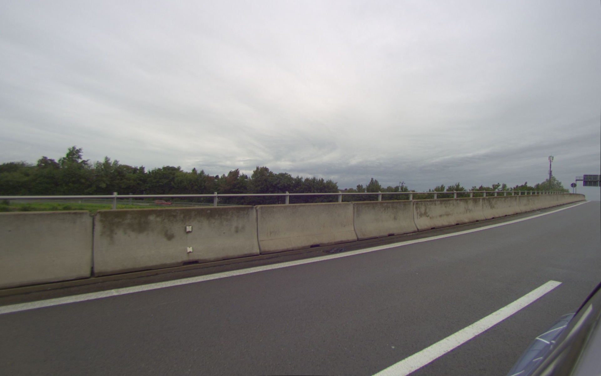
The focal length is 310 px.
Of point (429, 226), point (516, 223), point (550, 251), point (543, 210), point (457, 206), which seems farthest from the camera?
point (543, 210)

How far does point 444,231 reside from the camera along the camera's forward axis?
10942 millimetres

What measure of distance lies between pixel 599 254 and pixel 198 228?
345 inches

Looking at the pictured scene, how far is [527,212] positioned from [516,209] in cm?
184

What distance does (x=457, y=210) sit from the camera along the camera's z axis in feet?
40.8

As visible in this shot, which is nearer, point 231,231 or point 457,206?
point 231,231

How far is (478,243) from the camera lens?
822cm

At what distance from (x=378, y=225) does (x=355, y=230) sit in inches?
39.7

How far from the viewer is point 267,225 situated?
6917mm

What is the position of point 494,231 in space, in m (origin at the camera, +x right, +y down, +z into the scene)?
(6.85, 1.56, 10.78)

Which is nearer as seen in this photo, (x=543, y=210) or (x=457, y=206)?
(x=457, y=206)

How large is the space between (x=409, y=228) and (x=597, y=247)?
4.52 meters

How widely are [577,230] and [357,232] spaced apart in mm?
8538

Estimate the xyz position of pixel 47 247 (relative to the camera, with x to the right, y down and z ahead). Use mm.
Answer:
(-3776, 925, 4720)

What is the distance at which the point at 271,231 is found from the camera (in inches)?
274

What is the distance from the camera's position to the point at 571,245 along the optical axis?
8.14 m

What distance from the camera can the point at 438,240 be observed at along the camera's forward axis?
8.84 m

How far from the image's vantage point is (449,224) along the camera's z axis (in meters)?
11.6

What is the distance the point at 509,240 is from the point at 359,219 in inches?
166

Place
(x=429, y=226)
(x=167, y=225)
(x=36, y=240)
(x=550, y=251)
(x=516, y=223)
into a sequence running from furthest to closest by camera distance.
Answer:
(x=516, y=223), (x=429, y=226), (x=550, y=251), (x=167, y=225), (x=36, y=240)

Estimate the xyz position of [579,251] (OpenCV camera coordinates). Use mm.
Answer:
(6648, 1514, 7302)

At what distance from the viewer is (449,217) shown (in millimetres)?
11843

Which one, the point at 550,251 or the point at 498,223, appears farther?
the point at 498,223
